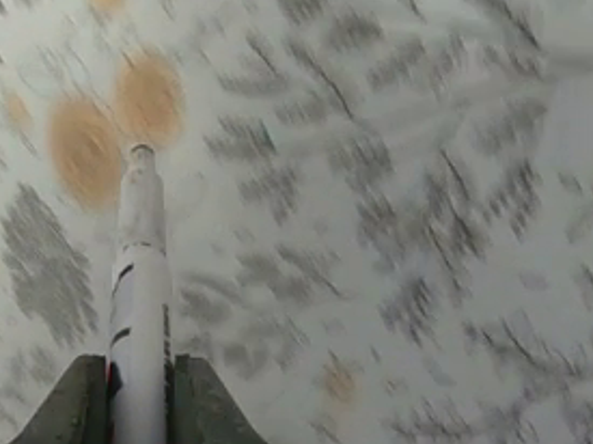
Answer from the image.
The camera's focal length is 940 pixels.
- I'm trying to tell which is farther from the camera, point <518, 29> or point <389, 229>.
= point <389, 229>
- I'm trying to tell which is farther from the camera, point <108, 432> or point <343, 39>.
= point <343, 39>
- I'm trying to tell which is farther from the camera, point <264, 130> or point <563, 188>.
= point <264, 130>
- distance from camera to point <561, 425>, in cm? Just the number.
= 21.7
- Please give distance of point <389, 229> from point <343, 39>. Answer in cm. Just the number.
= 4.7
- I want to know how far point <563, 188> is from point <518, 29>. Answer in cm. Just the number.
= 3.4
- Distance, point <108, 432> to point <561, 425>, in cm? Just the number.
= 13.0
